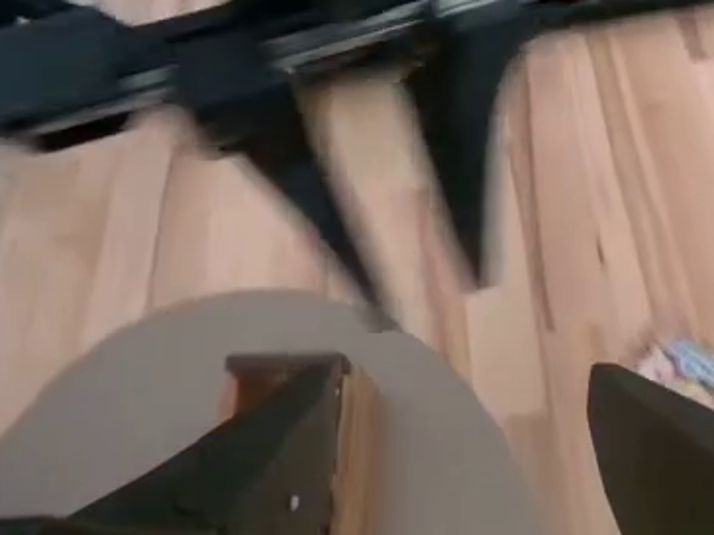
Tell me how far into the scene the surface at (403, 420) sits, measured from the camera. 38.4 cm.
how far is it the surface at (4, 330) to the surface at (352, 394) 30.2 cm.
What's the camera depth reading for the surface at (665, 179)? 41.6 cm.
